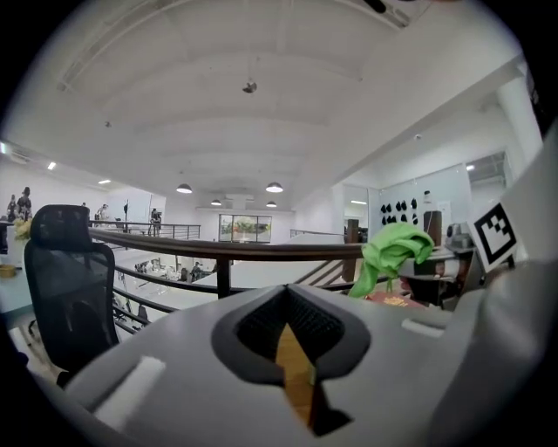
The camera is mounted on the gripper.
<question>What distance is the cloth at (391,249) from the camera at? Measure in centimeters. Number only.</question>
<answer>14.9</answer>
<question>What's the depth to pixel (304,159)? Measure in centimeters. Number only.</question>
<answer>417.8</answer>
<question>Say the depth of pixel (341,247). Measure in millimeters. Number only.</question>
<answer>622</answer>
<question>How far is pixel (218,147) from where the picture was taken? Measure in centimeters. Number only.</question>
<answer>335.3</answer>
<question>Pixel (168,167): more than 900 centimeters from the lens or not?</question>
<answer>Nope.</answer>
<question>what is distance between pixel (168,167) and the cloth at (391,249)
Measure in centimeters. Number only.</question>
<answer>589.3</answer>
